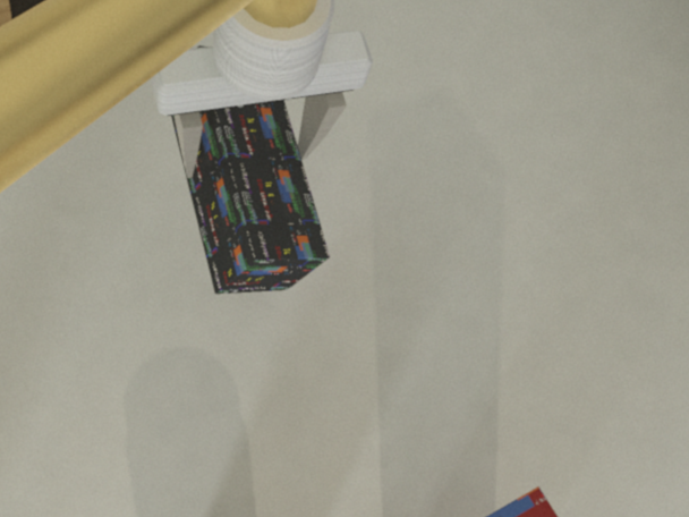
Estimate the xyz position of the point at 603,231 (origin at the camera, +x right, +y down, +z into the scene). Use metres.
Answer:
(0.293, -0.030, 1.014)

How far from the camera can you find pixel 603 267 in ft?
3.24

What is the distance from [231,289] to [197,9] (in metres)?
0.36

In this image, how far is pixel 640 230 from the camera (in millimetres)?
1025

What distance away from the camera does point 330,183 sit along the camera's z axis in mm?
975

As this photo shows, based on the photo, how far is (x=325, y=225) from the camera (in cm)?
94.6

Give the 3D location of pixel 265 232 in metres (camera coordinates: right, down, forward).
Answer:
(-0.059, -0.019, 0.687)

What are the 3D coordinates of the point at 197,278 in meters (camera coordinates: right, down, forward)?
(-0.142, 0.019, 0.885)

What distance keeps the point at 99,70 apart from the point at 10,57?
0.109 ft

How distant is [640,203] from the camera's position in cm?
104.7

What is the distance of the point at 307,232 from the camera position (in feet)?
2.33

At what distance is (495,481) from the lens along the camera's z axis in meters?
0.83

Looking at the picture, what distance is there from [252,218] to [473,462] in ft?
1.08

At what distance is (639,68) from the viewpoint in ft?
3.83

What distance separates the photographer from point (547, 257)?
980 mm

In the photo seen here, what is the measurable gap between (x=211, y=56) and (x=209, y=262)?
192 mm

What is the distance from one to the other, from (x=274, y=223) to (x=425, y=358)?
26.4cm
